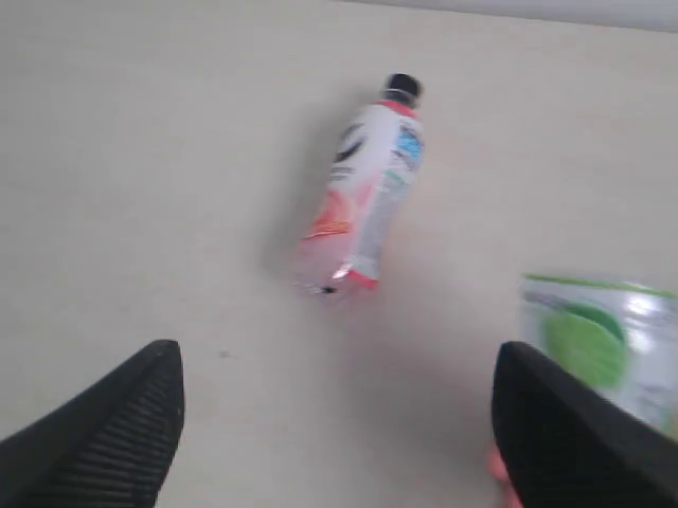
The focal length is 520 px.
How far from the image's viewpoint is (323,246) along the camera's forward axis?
1.324 ft

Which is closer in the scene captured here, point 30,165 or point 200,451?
point 200,451

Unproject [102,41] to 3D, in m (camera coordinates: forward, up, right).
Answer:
(0.620, 0.226, -0.277)

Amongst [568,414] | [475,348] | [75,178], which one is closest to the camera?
[568,414]

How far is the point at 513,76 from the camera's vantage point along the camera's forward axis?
0.48 meters

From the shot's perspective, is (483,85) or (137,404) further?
(483,85)

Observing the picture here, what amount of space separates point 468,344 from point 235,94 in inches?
13.51

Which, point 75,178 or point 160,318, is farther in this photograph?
point 75,178

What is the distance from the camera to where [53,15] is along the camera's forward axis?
2.150 ft

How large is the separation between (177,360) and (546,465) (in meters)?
0.07

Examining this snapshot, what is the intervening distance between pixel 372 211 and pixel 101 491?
34.3 centimetres

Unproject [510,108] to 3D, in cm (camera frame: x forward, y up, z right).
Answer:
(47.3, 11.3, 15.5)

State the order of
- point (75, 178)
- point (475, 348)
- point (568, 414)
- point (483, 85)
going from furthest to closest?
point (75, 178) > point (483, 85) > point (475, 348) > point (568, 414)

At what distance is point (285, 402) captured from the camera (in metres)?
0.44

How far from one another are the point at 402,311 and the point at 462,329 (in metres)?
0.05

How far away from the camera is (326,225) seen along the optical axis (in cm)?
40.9

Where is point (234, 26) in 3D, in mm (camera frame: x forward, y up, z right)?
(580, 229, -114)

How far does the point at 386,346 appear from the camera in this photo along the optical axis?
430 millimetres

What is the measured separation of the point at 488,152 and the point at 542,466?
39.9cm

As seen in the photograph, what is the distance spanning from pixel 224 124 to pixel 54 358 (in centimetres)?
28.1

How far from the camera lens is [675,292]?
392mm

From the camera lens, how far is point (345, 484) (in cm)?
40.5

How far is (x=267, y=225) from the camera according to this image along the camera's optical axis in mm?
493
